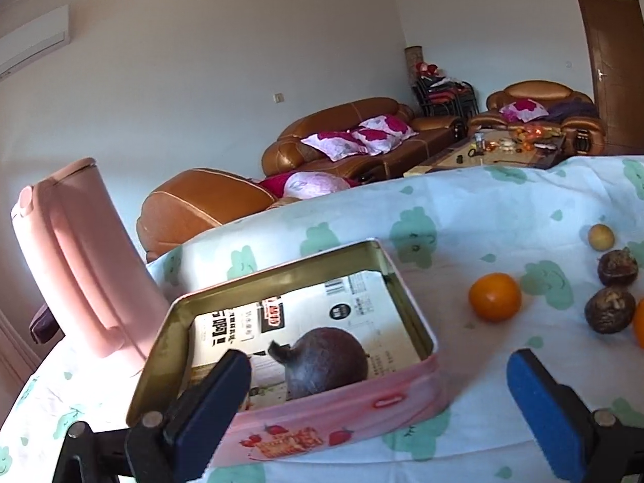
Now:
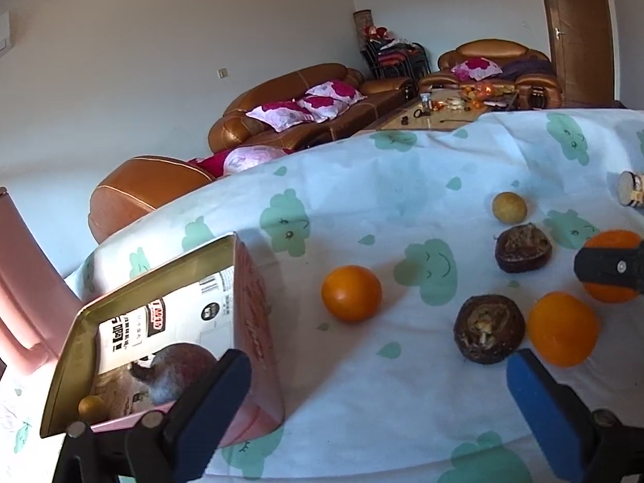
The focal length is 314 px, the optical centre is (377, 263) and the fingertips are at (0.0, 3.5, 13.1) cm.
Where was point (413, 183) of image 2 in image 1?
[525, 212]
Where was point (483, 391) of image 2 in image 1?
[610, 370]
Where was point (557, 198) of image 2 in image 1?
[632, 231]
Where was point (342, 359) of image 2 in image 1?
[494, 350]
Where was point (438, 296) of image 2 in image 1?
[561, 303]
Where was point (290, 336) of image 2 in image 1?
[440, 333]
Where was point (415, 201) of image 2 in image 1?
[526, 228]
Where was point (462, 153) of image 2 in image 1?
[563, 190]
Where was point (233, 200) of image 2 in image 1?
[358, 211]
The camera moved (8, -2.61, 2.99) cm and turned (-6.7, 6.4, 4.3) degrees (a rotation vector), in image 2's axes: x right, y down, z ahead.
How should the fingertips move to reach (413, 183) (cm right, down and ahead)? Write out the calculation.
Same point in image 1: (525, 212)
Lens distortion: too large to triangulate
Depth by eye ≈ 26.1 cm
Right of the camera ≈ 3.1 cm
Down from the camera ≈ -6.8 cm
Offset = (right, down, depth) - fingertips = (3.1, -6.8, 26.1) - (0.0, 3.5, 13.1) = (3.1, -10.3, 13.0) cm
Between the fingers? no
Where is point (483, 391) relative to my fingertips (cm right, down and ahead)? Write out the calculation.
Same point in image 1: (610, 370)
Lens distortion: too large to triangulate
Depth by eye ≈ 14.2 cm
Right of the camera ≈ 5.3 cm
Down from the camera ≈ 6.4 cm
Offset = (right, down, depth) - fingertips = (5.3, 6.4, 14.2) - (0.0, 3.5, 13.1) = (5.3, 2.9, 1.1) cm
Between the fingers? no
